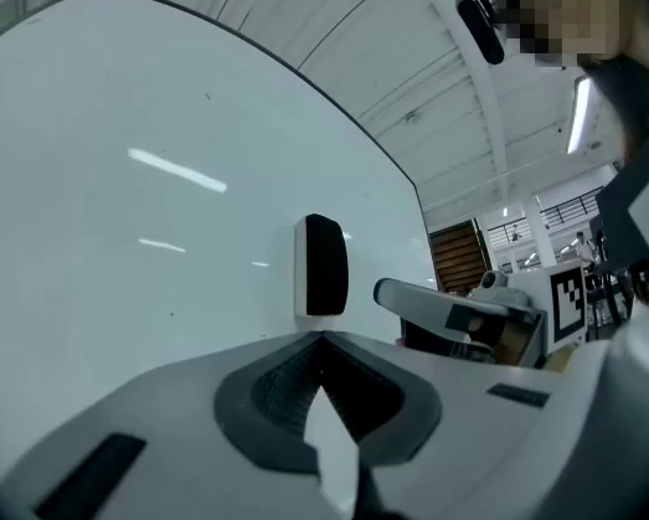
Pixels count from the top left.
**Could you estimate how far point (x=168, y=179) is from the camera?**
About 13.2 cm

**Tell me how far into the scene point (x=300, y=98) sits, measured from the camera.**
About 29.4 cm

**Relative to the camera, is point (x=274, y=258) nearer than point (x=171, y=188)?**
No

